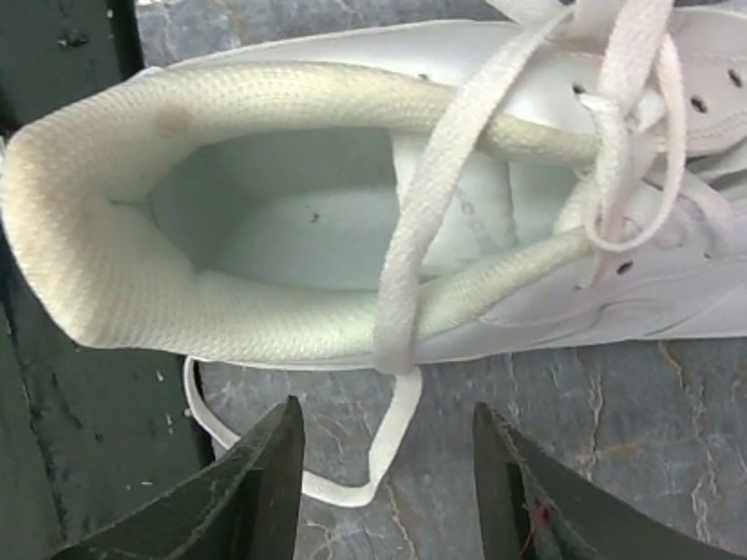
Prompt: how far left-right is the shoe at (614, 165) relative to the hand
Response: Right by 1.5 in.

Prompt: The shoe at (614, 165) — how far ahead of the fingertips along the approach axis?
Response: ~0.6 in.

